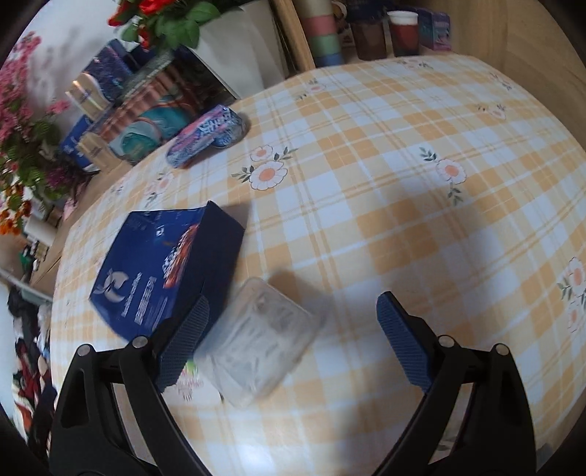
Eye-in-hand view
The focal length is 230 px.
Measured in 3D, the distance from the surface at <389, 403> to the surface at <294, 248> is 131 mm.
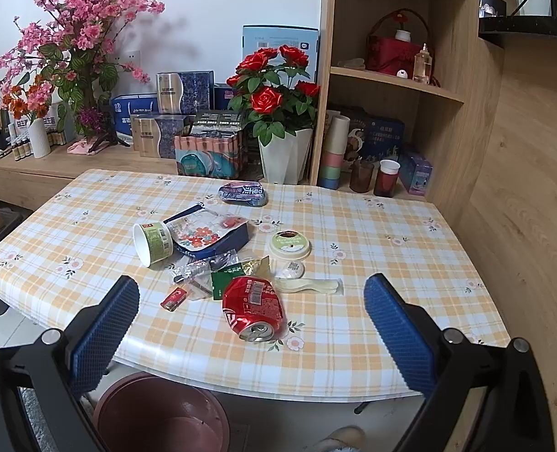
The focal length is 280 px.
Measured in 3D, the distance from the surface at <17, 235> to the surface at <362, 413> is 1119 mm.
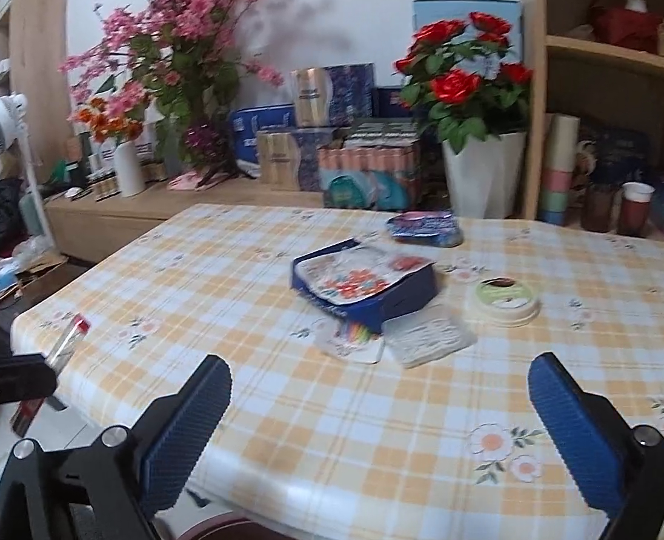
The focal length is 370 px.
Measured in 3D, the distance from the surface at <60, 276> to the surface at <402, 396> is 1131 mm.
